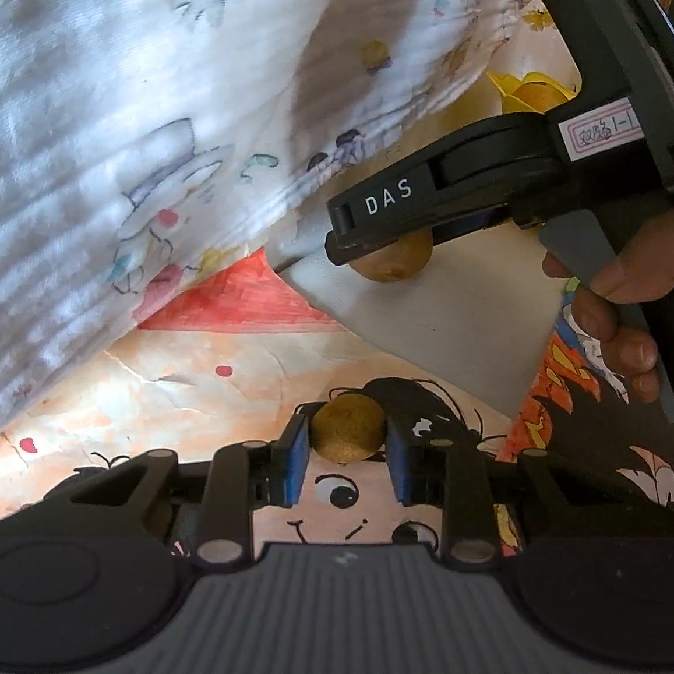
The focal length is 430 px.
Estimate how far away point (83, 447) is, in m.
0.143
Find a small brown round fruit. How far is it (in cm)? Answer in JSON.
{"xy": [348, 427], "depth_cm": 14.0}
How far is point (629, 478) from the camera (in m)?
0.165
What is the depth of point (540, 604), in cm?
4.5
